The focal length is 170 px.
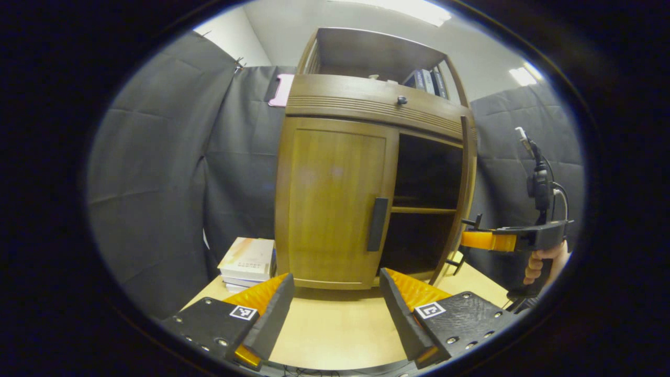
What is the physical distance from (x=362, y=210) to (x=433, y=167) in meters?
0.490

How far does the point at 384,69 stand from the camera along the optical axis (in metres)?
0.644

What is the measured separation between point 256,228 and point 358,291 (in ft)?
2.301

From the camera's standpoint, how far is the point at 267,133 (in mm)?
901

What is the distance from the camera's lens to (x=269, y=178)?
3.015 ft

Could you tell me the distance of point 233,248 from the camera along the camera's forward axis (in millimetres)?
552

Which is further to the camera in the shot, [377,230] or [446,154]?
[446,154]

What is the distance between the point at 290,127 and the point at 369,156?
212mm

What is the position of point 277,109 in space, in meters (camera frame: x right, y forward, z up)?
(-0.355, 0.905, 0.586)

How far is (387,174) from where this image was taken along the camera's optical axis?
1.309 feet

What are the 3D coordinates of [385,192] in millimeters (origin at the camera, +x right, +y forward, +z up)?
(131, 406, -6)

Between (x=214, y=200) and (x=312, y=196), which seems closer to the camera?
(x=312, y=196)

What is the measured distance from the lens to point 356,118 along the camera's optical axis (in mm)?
380

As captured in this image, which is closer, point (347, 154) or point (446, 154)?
point (347, 154)

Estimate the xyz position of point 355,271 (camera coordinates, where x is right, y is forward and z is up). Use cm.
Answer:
(6.4, 44.1, -27.1)

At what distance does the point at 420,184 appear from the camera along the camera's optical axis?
0.766m

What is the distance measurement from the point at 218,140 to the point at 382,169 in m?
0.955

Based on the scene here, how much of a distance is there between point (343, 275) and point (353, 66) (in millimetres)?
1099

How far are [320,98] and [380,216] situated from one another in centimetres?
36.6

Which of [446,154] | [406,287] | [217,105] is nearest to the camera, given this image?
[406,287]

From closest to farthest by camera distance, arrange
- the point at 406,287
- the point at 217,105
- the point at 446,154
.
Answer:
the point at 406,287 → the point at 446,154 → the point at 217,105

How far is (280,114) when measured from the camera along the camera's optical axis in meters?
0.912

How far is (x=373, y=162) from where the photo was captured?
1.295 ft
